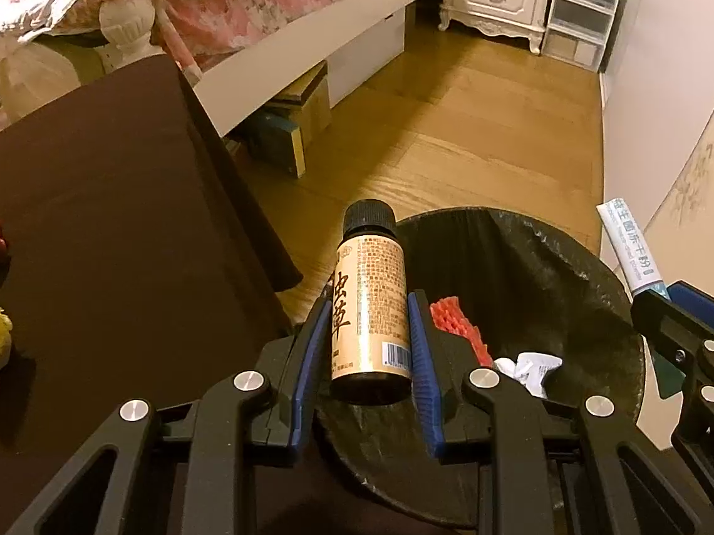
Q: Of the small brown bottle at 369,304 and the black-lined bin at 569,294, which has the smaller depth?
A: the small brown bottle
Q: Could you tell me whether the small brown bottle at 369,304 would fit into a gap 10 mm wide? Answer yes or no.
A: no
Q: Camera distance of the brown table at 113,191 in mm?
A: 187 mm
